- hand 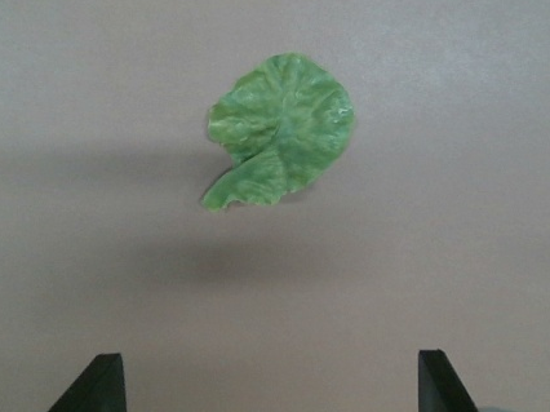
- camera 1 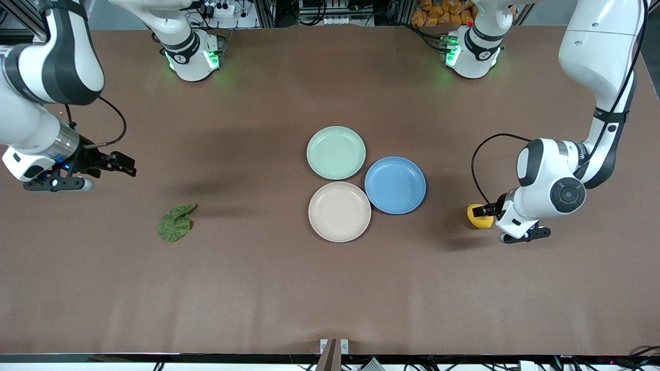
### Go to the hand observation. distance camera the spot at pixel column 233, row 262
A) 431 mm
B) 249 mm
A

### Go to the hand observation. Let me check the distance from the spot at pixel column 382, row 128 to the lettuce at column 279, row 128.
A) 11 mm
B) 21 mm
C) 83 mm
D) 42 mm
C

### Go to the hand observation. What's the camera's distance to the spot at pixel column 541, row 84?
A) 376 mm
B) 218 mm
A

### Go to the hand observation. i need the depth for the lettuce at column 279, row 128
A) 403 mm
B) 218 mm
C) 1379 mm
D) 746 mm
A

